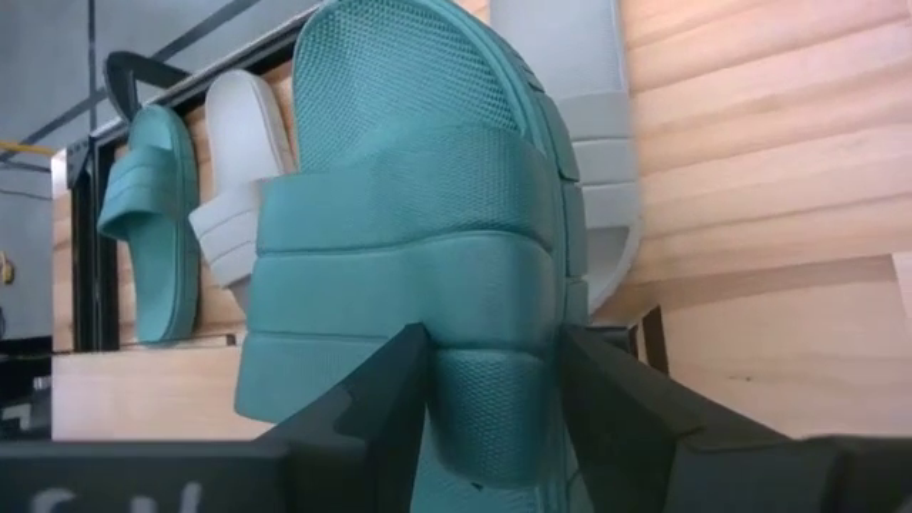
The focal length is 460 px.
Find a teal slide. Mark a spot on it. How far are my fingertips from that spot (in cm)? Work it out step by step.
Where the fingertips would meet: pixel (498, 338), depth ≈ 10.9 cm
Teal slide: pixel (422, 228), depth ≈ 10.4 cm
Ahead = object depth − fingertip depth = 10.4 − 10.9 = -0.5 cm
Right of the fingertips ≈ -1.8 cm
Down from the fingertips ≈ -2.5 cm
Total distance = √(ahead² + right² + down²) = √((-0.5)² + (-1.8)² + (-2.5)²) = 3.1 cm
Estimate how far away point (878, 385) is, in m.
0.223
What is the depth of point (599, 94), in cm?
24.0
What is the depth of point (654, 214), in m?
0.276
